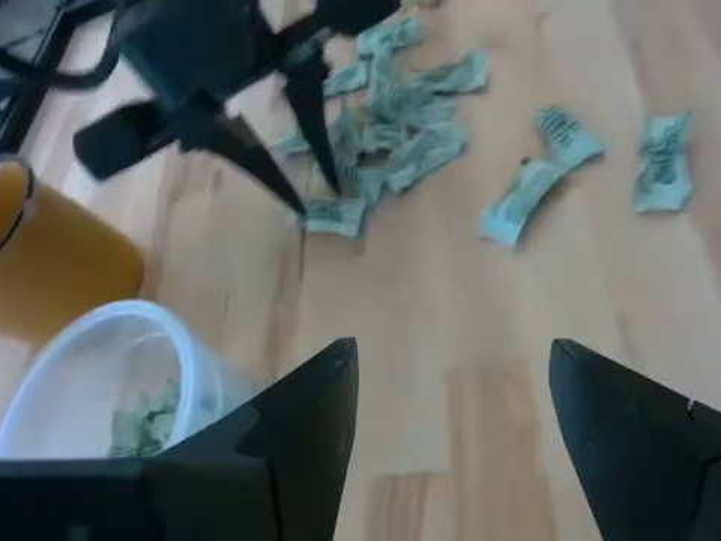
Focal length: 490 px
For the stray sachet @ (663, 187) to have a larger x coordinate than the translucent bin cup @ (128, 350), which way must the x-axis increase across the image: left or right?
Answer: right
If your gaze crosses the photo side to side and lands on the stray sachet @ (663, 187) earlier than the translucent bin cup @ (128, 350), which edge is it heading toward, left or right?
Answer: left
